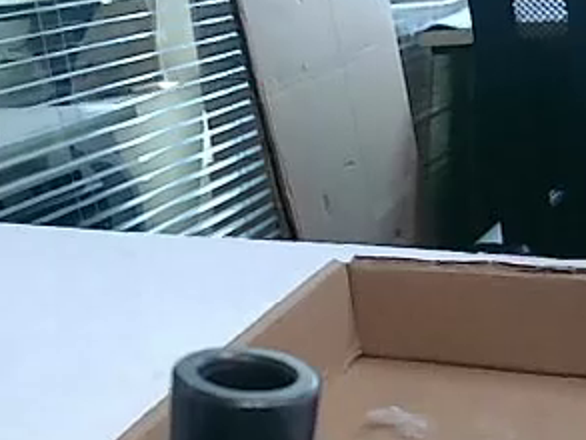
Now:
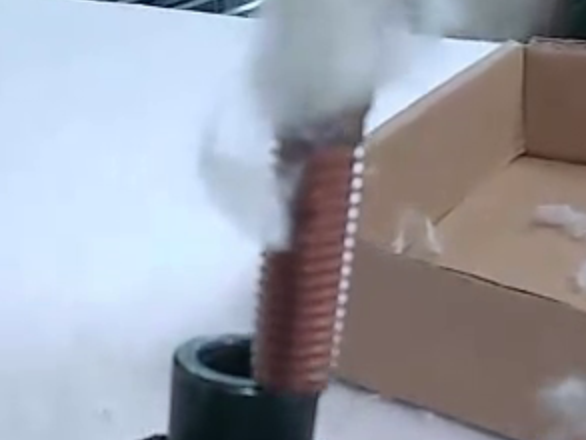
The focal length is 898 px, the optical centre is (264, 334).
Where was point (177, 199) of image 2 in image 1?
[44, 423]
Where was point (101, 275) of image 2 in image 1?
out of view
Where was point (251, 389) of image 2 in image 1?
on the gripper
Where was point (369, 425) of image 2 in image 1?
out of view
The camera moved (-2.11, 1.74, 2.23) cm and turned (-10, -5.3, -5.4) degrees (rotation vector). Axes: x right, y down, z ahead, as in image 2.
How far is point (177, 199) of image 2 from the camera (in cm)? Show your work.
Same point in image 1: (44, 423)
Lens distortion: small
Corrected for the turn = (44, 423) rotated by (10, 5.3, 5.4) degrees = (131, 249)
Shift in y = 249 - 199 = 50 px
Pixels from centre = 249 - 334 = -85 px
Depth = (focal length * move down - pixels from centre * move ahead) / shift = (898 * 1.74 - (-85) * 2.23) / 50 = (1562.52 - (-189.55)) / 50 = 1752.07 / 50 = 35.0 cm
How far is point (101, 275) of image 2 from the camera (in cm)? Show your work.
Same point in image 1: out of view, so can't triangulate
Estimated depth ≈ 30.7 cm
